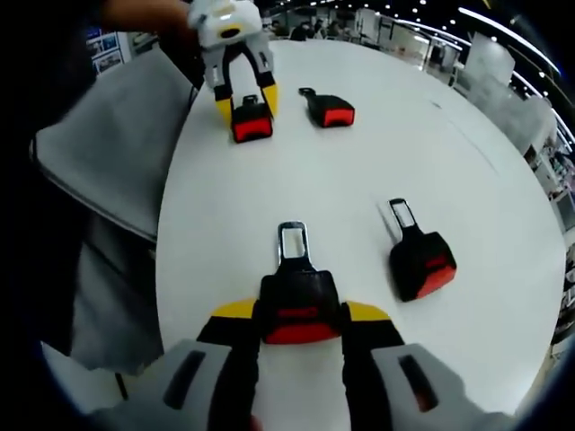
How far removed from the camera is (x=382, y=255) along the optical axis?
14.3 centimetres

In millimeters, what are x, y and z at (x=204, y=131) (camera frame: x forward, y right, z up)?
(243, -135, 135)

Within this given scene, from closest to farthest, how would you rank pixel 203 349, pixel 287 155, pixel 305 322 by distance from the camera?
pixel 203 349 < pixel 305 322 < pixel 287 155

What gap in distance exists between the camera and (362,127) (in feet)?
0.781

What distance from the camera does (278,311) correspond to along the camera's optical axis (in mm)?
103

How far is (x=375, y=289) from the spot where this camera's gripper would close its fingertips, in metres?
0.059

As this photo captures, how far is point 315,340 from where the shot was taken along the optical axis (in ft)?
0.336

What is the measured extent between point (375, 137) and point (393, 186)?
0.089 meters

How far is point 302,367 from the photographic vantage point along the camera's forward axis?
0.101 meters

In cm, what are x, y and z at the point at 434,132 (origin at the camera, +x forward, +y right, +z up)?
(25.2, 26.1, 16.3)

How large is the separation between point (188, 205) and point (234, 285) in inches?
3.90

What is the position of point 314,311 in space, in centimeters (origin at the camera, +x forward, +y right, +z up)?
(10.2, 1.3, -5.3)

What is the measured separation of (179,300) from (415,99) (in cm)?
59.3

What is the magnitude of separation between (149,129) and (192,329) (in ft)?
0.879

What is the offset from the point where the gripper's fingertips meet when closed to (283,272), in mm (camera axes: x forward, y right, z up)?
(4, -11, 25)

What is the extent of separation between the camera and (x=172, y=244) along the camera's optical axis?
150 millimetres

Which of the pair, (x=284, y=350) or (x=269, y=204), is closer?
(x=284, y=350)

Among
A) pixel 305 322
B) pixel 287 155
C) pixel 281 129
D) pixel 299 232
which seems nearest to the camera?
pixel 305 322

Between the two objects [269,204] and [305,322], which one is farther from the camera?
[269,204]

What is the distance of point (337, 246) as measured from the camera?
0.148 m

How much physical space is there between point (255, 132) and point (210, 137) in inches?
2.93

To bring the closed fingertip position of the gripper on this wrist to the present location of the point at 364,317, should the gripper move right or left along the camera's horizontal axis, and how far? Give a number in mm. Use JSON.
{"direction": "right", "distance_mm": 32}

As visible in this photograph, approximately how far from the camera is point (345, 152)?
20.7cm

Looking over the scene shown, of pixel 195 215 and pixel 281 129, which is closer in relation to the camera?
pixel 195 215

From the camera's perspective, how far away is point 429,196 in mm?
174

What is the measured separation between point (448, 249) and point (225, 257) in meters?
0.179

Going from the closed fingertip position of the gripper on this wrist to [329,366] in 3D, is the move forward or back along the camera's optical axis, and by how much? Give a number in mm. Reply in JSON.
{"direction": "back", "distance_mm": 24}
